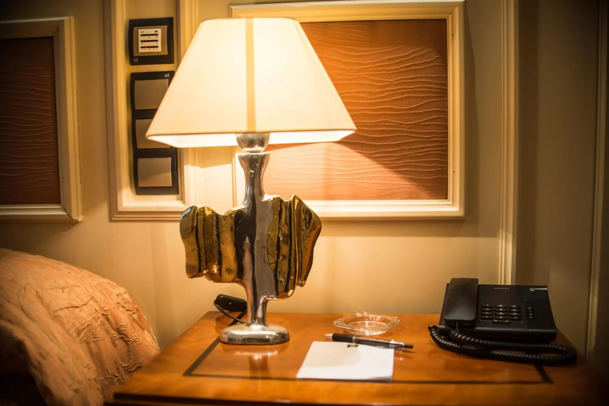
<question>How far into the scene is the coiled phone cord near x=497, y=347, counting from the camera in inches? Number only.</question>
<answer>43.7</answer>
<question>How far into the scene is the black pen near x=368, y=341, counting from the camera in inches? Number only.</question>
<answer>45.7</answer>
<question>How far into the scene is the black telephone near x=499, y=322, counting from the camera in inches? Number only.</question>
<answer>45.2</answer>
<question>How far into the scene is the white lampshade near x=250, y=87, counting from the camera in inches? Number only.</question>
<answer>42.1</answer>
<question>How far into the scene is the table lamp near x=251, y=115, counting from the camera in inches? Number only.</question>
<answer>41.6</answer>
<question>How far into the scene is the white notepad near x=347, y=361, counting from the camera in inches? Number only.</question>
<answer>42.9</answer>
